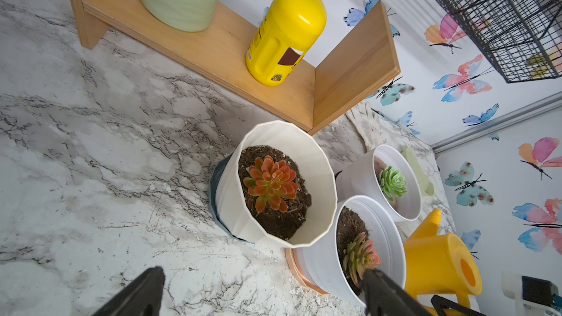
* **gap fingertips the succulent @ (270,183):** 0.152 meters
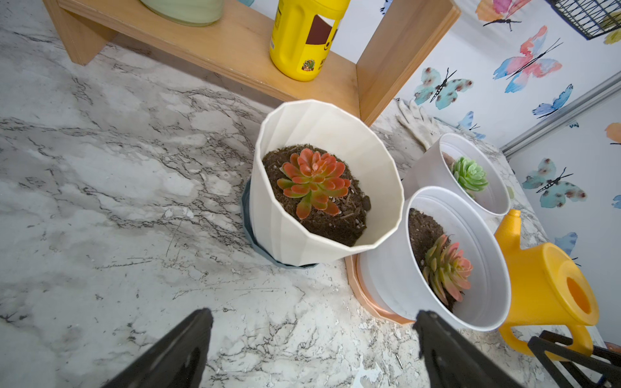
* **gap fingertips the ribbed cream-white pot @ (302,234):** 0.057 meters
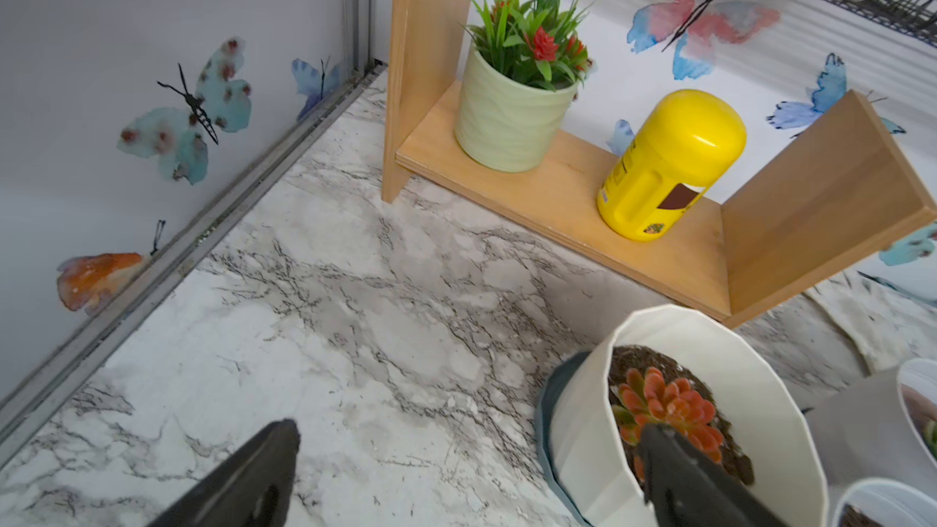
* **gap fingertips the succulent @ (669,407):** 0.187 meters
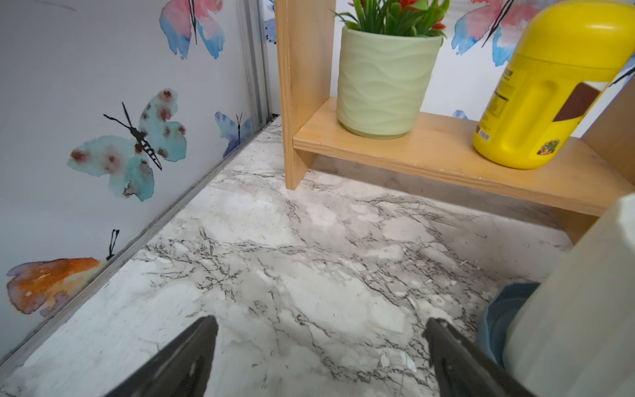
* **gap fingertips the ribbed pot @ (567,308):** 0.127 meters
